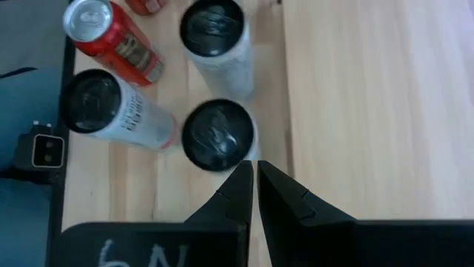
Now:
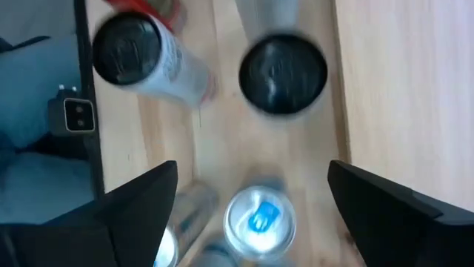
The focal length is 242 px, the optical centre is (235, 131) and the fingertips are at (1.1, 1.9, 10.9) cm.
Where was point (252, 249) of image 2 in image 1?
out of view
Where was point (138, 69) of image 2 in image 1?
[97, 120]
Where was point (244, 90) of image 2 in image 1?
[185, 147]
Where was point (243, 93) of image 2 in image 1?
[184, 149]
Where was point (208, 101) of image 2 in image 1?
[174, 146]
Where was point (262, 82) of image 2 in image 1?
[200, 141]
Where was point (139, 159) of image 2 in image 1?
[101, 196]
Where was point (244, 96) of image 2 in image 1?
[185, 152]
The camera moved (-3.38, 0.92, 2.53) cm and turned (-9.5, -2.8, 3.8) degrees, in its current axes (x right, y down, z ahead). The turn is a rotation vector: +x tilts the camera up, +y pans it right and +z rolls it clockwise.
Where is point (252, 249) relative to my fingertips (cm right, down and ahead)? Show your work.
In image 1: out of view, so can't triangulate
Estimated depth: about 17.2 cm
Right of the camera = (x - centre x) * depth / focal length = (252 - 235) * 17.2 / 242 = 1.2 cm
Down from the camera = (y - centre y) * depth / focal length = (249 - 131) * 17.2 / 242 = 8.4 cm
From the fingertips = (right, down, depth) - fingertips = (1.2, 8.4, 17.2) - (1.1, 1.9, 10.9) = (0.1, 6.5, 6.3) cm
Between the fingers? no
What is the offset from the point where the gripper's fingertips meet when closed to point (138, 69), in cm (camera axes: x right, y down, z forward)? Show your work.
In image 1: (97, 120)
Lens distortion: small
Corrected for the turn = (97, 120) rotated by (9.5, 2.8, -3.8) degrees = (108, 89)
Parallax in x = 108 - 138 = -30 px
Pixels from centre = 108 - 235 = -127 px
Depth = (focal length * move right - pixels from centre * move ahead) / parallax = (242 * (-3.38) - (-127) * 2.53) / (-30) = (-817.96 - (-321.31)) / (-30) = -496.65 / (-30) = 16.6 cm
Right of the camera = (x - centre x) * depth / focal length = (138 - 235) * 16.6 / 242 = -6.7 cm
Down from the camera = (y - centre y) * depth / focal length = (69 - 131) * 16.6 / 242 = -4.3 cm
From the fingertips = (right, down, depth) - fingertips = (-6.7, -4.3, 16.6) - (1.1, 1.9, 10.9) = (-7.8, -6.2, 5.7) cm
Between the fingers? no
